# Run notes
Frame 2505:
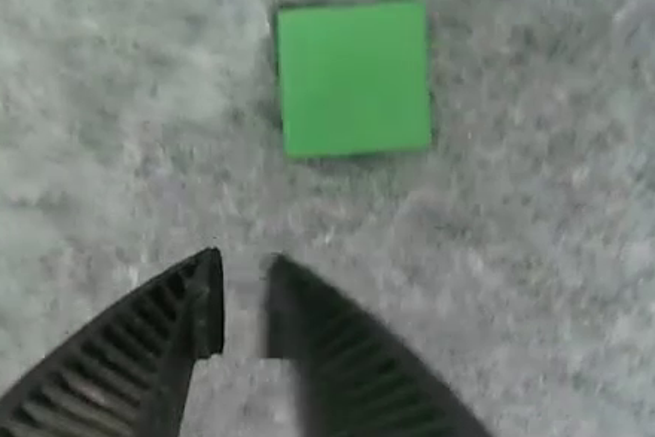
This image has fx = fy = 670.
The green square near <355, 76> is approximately thirty-seven millimetres in width.
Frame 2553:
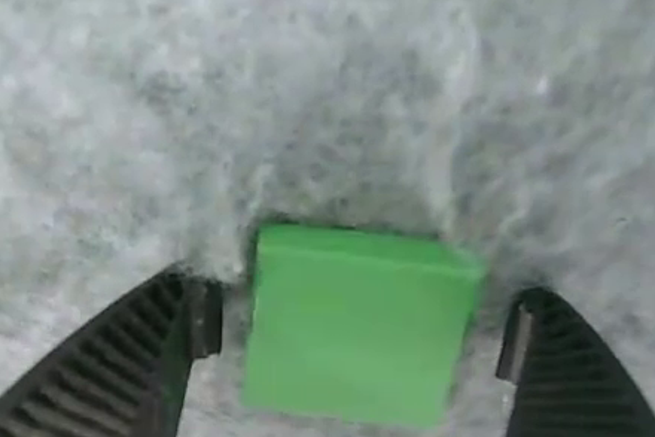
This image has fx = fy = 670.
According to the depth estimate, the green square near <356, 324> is one hundred eleven millimetres from the camera.
